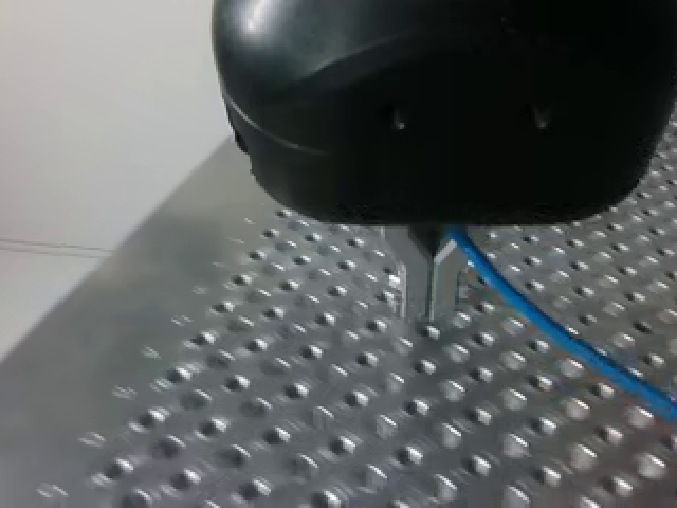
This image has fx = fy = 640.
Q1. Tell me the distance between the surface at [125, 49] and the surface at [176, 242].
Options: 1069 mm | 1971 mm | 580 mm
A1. 1069 mm

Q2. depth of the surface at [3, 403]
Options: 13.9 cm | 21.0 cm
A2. 21.0 cm

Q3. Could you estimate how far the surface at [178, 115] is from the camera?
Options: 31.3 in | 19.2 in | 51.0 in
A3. 51.0 in

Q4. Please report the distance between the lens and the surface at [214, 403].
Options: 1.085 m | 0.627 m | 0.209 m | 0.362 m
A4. 0.209 m

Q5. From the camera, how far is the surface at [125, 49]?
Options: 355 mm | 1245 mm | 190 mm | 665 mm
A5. 1245 mm

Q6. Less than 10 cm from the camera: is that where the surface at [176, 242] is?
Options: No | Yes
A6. No

